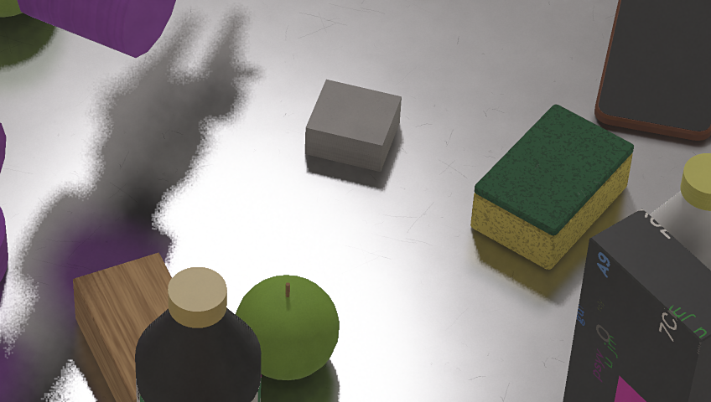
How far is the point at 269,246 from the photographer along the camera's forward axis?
1.517 m

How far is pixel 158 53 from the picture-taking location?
5.338ft

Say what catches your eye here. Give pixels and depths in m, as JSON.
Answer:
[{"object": "sponge", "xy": [551, 186], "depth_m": 1.508}]

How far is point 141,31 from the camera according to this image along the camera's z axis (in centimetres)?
146.2

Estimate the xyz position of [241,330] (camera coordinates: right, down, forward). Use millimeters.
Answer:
(-59, 67, 1291)

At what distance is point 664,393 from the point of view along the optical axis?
4.269ft

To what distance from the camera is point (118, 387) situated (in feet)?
4.636

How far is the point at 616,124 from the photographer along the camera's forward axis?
5.232ft

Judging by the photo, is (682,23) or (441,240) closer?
(441,240)

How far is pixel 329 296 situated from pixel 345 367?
0.180 ft

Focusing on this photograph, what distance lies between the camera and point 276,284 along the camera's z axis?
142.5 centimetres

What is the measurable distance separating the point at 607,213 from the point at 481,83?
5.27 inches

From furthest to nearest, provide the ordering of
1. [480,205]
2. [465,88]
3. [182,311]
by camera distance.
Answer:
[465,88] > [480,205] > [182,311]

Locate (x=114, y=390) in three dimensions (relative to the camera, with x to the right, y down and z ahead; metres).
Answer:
(-0.138, 0.109, 1.427)

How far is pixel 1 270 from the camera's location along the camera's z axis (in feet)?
4.858

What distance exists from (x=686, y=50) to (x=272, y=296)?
375mm

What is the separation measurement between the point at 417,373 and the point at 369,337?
1.52 inches

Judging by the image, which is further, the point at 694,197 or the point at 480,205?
the point at 480,205
